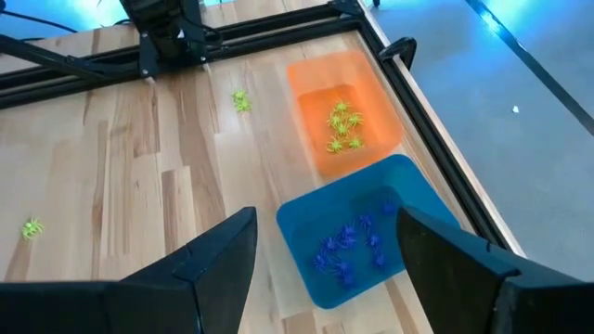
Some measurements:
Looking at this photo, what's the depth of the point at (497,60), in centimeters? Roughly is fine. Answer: 174 cm
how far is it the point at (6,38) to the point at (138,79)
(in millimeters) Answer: 183 mm
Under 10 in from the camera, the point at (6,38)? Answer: nope
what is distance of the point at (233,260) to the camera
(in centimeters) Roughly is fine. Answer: 8 cm
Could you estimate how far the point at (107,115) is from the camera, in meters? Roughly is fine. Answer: 0.53 m
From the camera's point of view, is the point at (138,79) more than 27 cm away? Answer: yep
